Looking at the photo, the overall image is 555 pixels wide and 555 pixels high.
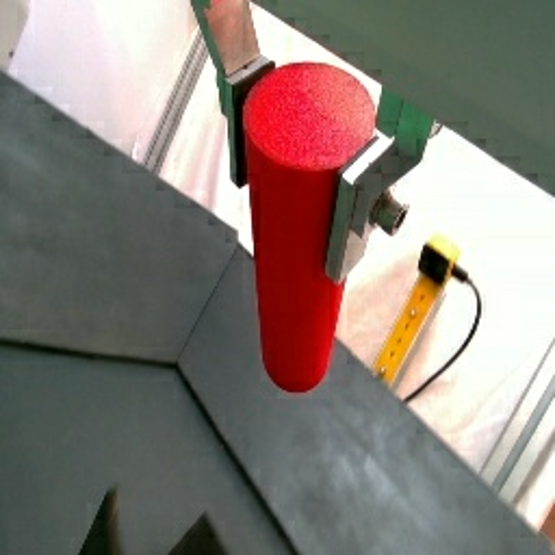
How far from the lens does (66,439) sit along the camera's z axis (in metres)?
0.287

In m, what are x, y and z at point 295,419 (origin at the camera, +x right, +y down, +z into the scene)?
(0.032, 0.133, 0.431)

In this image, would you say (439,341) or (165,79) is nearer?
(439,341)

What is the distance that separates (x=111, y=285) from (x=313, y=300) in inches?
13.26

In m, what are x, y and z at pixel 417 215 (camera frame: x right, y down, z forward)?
(0.247, -0.081, 0.571)

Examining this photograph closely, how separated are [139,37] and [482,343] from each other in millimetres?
937

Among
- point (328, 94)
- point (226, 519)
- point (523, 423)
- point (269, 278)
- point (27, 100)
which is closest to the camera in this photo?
point (328, 94)

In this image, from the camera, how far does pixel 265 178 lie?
12.1 cm

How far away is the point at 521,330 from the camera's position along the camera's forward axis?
46.9 cm

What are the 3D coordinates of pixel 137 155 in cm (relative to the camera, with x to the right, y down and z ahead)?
(-37.8, -26.6, 95.7)

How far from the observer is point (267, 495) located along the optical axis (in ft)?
1.234

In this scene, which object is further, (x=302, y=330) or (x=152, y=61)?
(x=152, y=61)

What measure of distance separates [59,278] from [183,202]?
215 mm

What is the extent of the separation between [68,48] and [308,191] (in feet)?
2.995

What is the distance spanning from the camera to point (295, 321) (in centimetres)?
16.3

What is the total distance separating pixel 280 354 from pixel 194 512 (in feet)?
0.657

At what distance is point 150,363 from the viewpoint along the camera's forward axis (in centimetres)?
45.3

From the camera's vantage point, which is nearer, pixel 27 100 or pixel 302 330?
pixel 302 330

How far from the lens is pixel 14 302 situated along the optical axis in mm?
325

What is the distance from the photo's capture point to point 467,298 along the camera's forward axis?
0.515 meters

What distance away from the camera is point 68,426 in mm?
298

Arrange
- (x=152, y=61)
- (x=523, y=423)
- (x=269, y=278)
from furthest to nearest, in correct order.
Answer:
1. (x=152, y=61)
2. (x=523, y=423)
3. (x=269, y=278)

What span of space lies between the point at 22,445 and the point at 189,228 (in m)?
0.330
